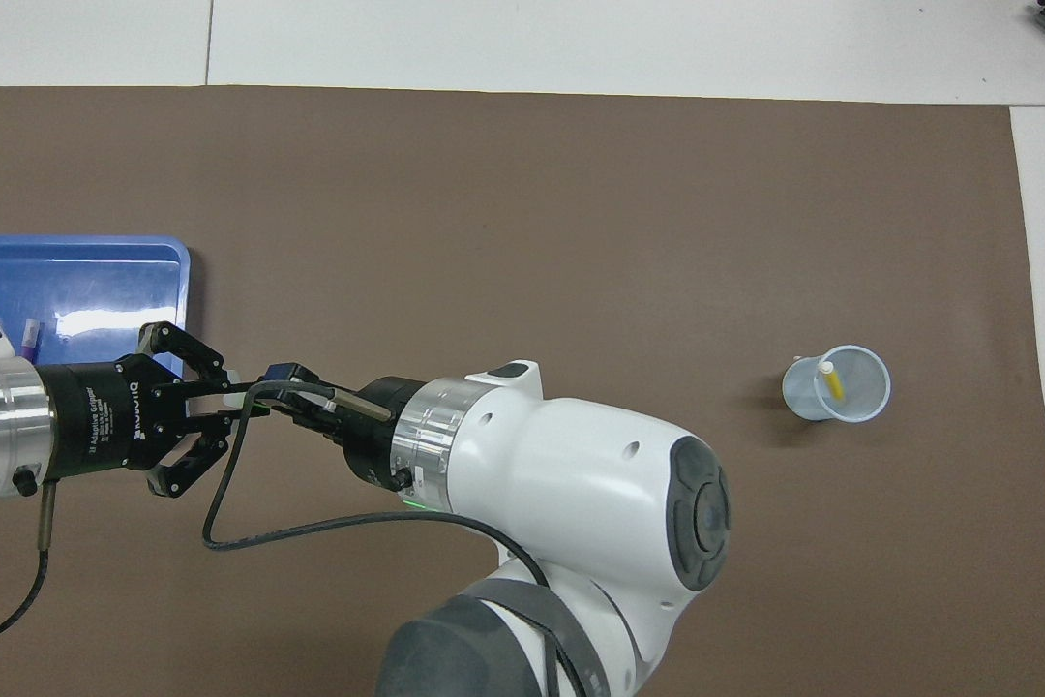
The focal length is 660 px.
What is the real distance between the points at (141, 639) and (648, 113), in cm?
95.6
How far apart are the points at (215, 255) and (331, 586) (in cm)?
46.1
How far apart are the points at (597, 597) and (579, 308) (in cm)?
58.4
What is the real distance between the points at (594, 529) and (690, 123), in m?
0.774
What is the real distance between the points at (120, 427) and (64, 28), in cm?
79.9
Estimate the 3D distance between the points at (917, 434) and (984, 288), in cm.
22.1
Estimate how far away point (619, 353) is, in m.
0.886
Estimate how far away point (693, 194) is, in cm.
91.9
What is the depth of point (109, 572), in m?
0.825
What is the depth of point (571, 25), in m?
0.951
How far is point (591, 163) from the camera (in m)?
0.924
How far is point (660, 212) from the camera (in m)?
0.920
